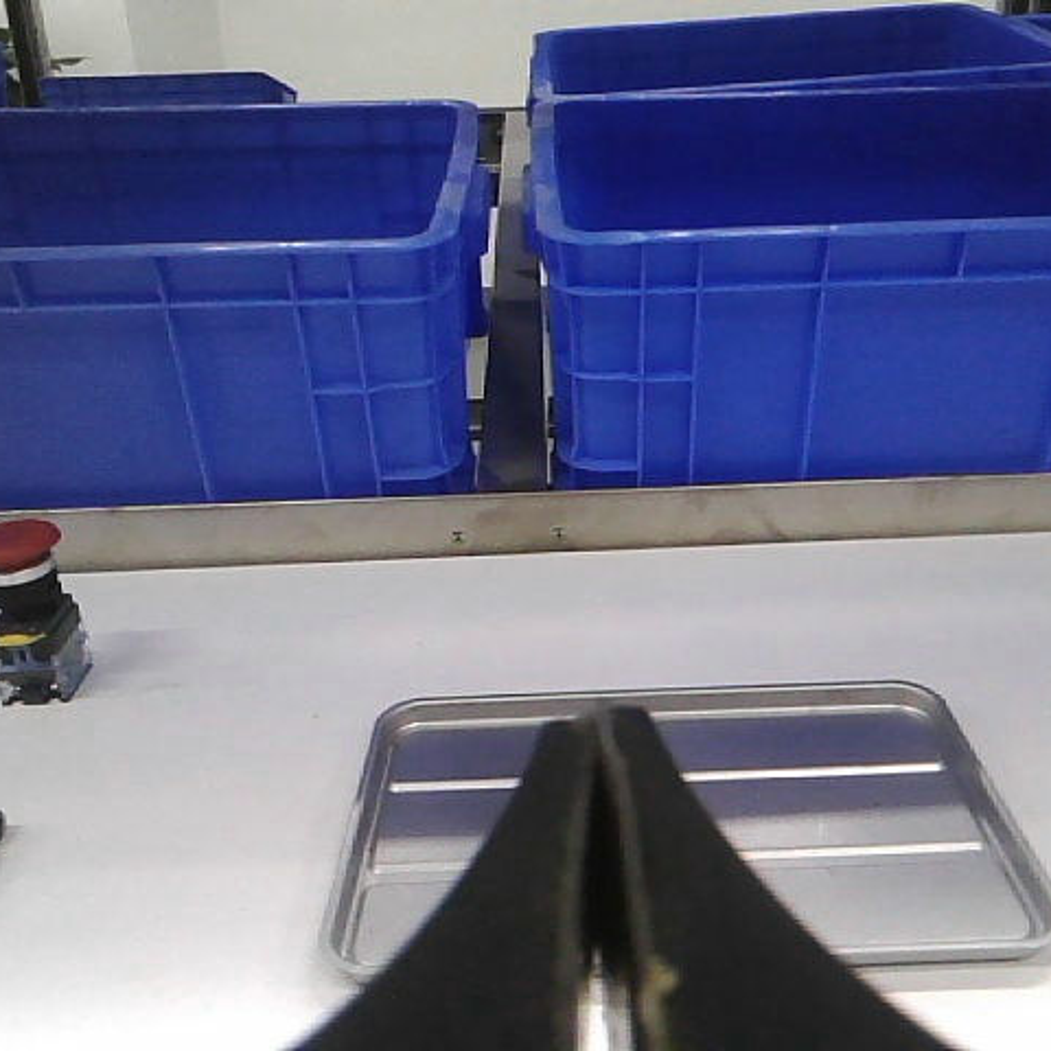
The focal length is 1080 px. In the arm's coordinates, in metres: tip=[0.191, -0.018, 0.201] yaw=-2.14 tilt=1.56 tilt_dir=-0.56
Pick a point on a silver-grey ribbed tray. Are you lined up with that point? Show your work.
Silver-grey ribbed tray: pixel (804, 822)
Spot straight below the gripper: below the picture
Offset right in the picture ≈ 0.074 m
Offset up in the picture ≈ 0.234 m
Picture right, in the arm's axes = (cos(yaw), sin(yaw)) = (cos(-2.14), sin(-2.14)) = (-0.539, -0.842)
Picture up, in the arm's axes = (-sin(yaw), cos(yaw)) = (0.842, -0.539)
Move = offset right × picture right + offset up × picture up = 0.074 × (-0.539, -0.842) + 0.234 × (0.842, -0.539) = (0.157, -0.188) m
Goal = tip + move = (0.191, -0.018) + (0.157, -0.188) = (0.348, -0.206) m
Length of the move = √(0.157² + (-0.188)²) = 0.245 m
Lined up (within 0.02 m)? 0.245 ≥ 0.02, so no
